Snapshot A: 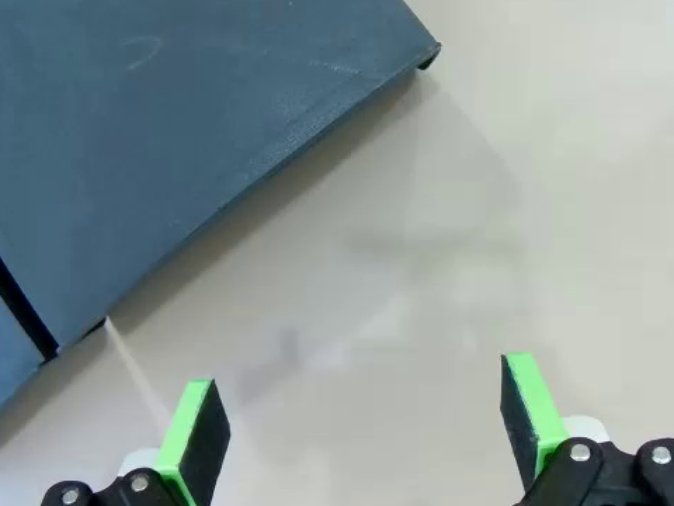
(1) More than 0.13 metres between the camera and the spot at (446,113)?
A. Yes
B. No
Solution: A
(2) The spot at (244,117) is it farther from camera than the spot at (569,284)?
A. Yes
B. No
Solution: B
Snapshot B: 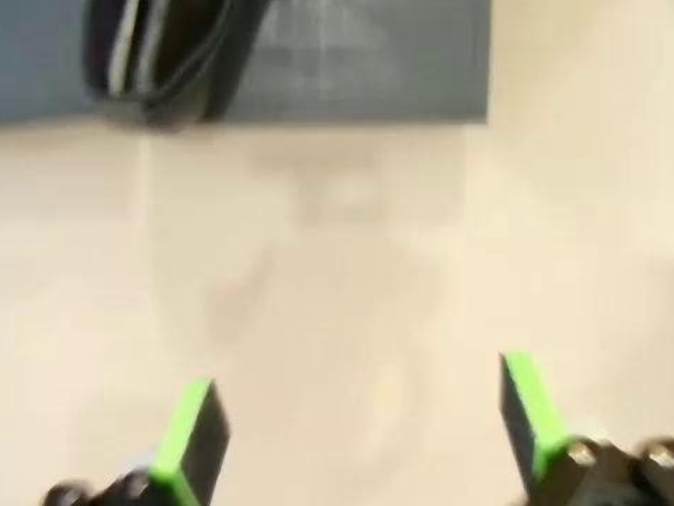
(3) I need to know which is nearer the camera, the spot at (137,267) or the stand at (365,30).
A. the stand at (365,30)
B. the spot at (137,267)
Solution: A
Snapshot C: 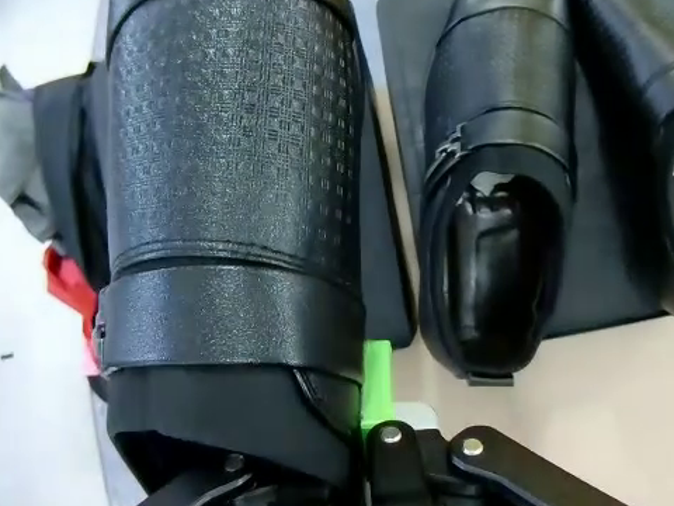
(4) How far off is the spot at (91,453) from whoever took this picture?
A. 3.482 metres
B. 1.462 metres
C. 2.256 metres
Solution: B
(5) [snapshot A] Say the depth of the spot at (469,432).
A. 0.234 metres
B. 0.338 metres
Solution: A
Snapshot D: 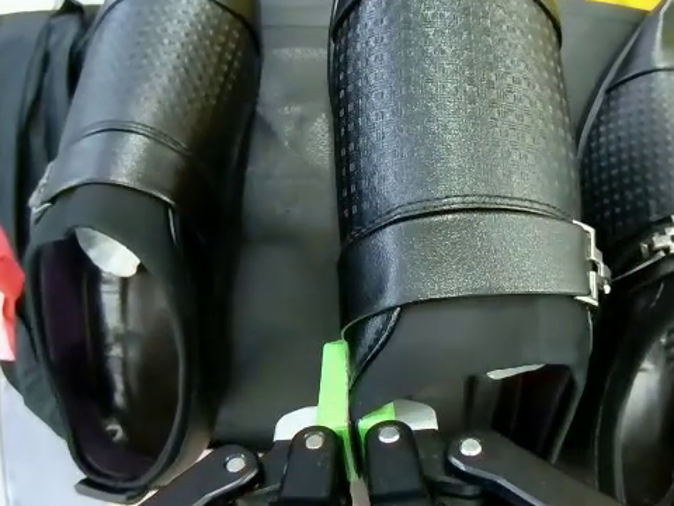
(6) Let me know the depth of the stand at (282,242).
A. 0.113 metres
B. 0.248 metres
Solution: B
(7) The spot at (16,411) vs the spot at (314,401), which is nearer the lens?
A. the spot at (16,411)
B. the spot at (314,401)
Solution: B
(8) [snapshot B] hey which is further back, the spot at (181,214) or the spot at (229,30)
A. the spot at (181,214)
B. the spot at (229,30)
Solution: A
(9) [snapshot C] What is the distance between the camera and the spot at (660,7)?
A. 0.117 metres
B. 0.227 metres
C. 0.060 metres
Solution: B
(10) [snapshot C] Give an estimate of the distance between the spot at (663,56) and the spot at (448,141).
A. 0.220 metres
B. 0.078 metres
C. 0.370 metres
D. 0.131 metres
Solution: D
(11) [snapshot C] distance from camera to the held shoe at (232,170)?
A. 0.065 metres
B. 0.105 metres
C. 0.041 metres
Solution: B
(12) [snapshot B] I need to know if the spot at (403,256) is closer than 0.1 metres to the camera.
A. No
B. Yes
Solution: A
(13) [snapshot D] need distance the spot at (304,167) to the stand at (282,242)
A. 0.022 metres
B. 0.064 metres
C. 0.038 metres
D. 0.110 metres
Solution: C
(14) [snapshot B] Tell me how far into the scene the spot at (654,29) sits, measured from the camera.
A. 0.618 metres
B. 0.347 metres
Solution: B
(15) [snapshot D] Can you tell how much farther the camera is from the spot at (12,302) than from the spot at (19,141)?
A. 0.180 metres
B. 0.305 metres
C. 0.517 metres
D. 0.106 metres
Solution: D
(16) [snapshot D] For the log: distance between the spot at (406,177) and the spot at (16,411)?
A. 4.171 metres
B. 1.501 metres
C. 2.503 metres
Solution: B
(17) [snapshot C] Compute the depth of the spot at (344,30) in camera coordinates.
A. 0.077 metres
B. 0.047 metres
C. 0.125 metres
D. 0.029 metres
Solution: C
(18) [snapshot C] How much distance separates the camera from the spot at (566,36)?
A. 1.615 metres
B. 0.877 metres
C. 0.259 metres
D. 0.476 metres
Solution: C
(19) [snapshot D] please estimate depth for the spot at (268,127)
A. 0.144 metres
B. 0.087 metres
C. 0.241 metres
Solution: C
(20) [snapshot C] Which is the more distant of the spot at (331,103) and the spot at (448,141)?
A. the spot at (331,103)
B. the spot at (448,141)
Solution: B
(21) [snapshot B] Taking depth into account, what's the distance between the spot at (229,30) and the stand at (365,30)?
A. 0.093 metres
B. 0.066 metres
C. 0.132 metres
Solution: A
